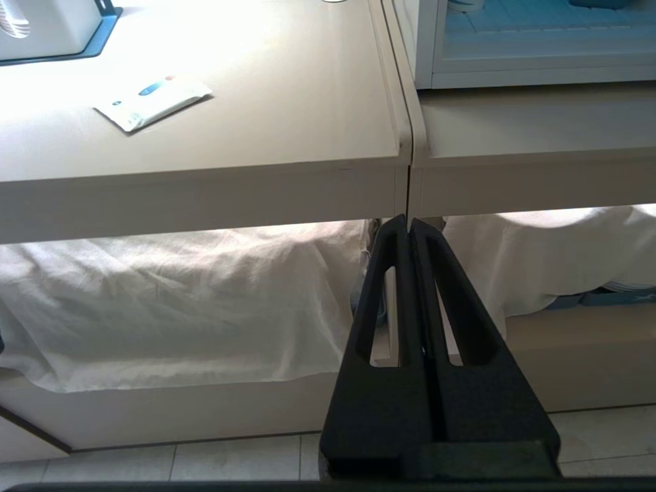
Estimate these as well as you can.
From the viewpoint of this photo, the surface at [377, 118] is 53.9 cm away.
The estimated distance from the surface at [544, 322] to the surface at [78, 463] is 117.5 cm.
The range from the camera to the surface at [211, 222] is 56.1 cm.
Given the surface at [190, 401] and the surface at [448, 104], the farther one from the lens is the surface at [190, 401].
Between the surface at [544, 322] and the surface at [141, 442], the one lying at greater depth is the surface at [141, 442].
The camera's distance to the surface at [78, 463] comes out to 117.4 cm.
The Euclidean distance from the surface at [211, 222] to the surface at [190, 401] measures 55.8 cm.
